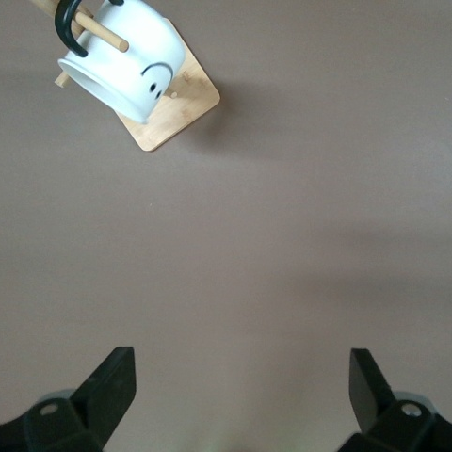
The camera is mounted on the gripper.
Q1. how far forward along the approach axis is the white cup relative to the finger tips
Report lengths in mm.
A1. Along where the gripper points, the separation between its tips and the white cup is 186 mm.

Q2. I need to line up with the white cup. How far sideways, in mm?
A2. To line the gripper up with the white cup, it needs to move 115 mm left.

